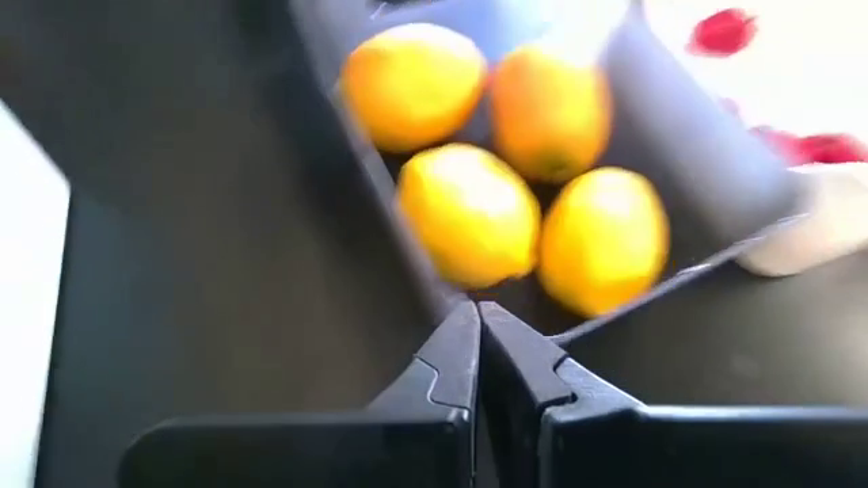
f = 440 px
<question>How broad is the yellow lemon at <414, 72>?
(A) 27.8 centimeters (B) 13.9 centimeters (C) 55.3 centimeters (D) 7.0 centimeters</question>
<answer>(D)</answer>
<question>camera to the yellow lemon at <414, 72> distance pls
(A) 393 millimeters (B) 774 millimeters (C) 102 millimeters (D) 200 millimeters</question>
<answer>(D)</answer>
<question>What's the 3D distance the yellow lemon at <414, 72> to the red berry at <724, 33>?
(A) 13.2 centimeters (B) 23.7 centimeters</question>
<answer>(B)</answer>
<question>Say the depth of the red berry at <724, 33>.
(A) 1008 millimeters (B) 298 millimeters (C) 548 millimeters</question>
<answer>(B)</answer>
